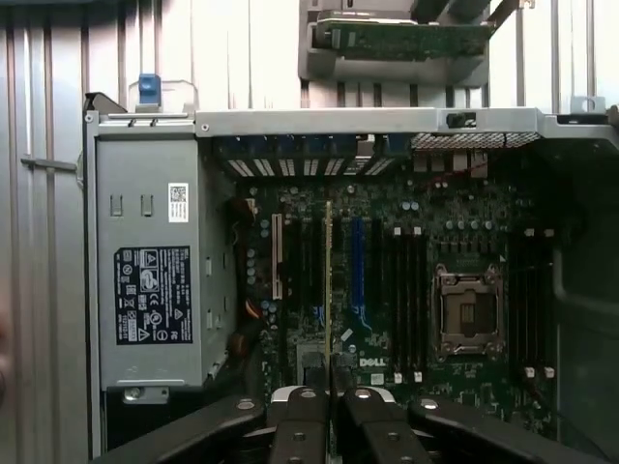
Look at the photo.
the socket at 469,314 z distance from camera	39.6 centimetres
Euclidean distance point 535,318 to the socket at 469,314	7.1 centimetres
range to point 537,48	41.8 centimetres
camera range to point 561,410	39.0 centimetres
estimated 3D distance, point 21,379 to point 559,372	57.1 centimetres
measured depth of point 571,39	41.8 centimetres
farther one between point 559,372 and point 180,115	point 559,372
